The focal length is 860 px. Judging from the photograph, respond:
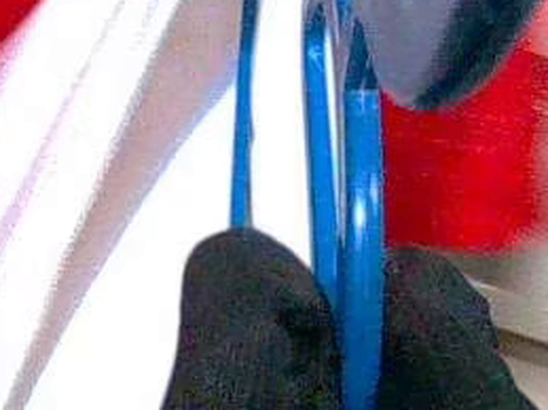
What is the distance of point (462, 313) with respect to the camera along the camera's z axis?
0.077 metres

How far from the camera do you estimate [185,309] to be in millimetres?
81

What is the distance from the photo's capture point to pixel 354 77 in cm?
7.8

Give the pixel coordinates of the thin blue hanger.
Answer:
[335,123]

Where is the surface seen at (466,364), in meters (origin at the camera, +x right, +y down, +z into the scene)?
(0.016, 0.013, 0.070)

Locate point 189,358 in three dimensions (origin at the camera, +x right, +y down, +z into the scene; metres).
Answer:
(-0.007, 0.013, 0.073)

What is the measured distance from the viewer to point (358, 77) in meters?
0.078

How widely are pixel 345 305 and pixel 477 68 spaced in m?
0.026

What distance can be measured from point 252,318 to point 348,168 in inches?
0.68

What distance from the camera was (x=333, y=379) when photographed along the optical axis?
0.238ft

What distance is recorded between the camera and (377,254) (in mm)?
77

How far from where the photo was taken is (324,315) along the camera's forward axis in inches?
2.98

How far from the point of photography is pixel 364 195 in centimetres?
7.8
